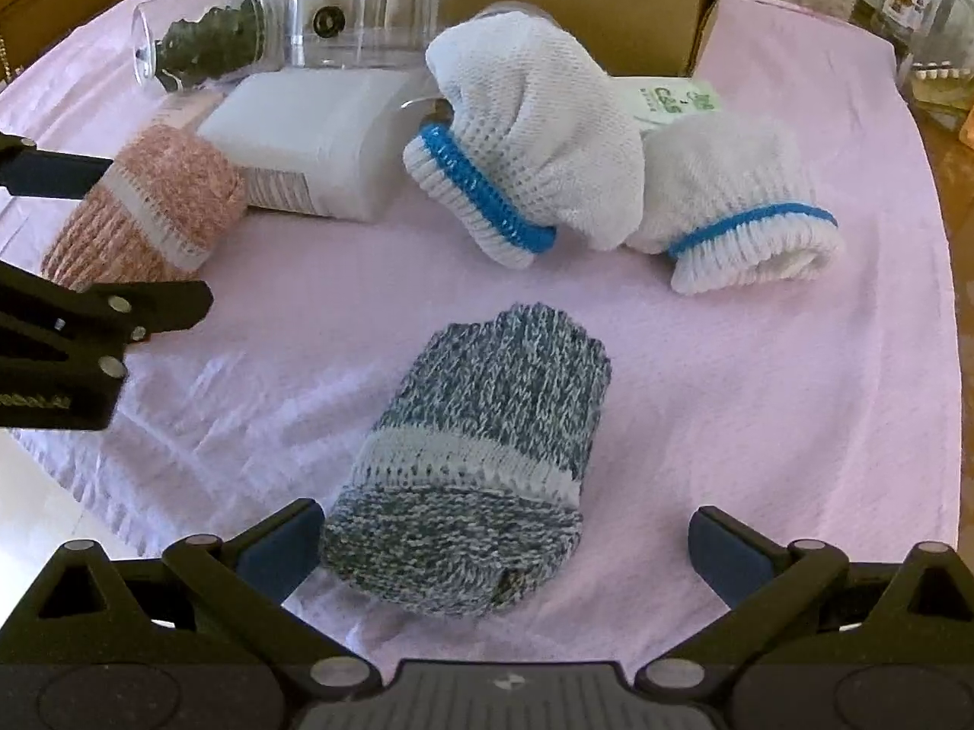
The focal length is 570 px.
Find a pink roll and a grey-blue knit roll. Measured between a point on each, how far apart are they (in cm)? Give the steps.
Pink roll: pixel (148, 205), depth ≈ 16.4 cm
Grey-blue knit roll: pixel (476, 441), depth ≈ 11.8 cm
Offset in the image plane ≈ 14.2 cm
Depth offset = 16.4 - 11.8 = 4.6 cm
Straight-line distance = sqrt(offset in the image plane^2 + depth offset^2) = sqrt(14.2^2 + 4.6^2) = 14.9 cm
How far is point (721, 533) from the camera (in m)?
0.113
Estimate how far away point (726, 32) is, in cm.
30.4
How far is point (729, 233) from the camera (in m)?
0.165
